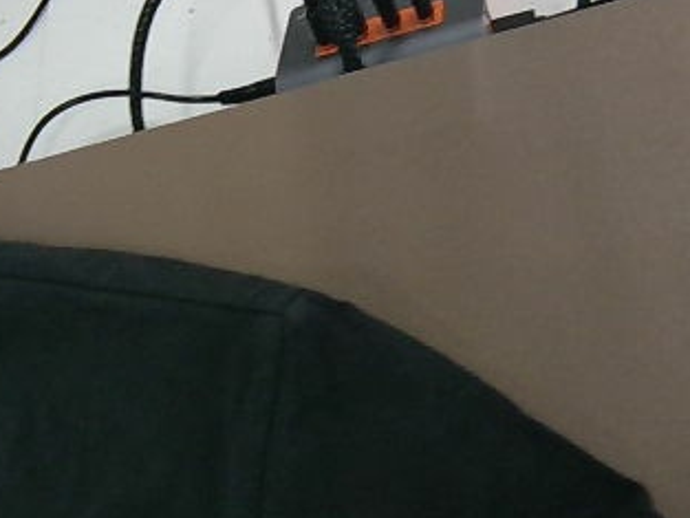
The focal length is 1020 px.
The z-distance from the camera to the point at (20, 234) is 35.5 cm.
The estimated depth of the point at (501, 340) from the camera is 27.5 cm.
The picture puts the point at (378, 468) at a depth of 26.4 cm.
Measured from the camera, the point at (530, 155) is 29.3 cm away.
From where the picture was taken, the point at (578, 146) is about 28.8 cm away.
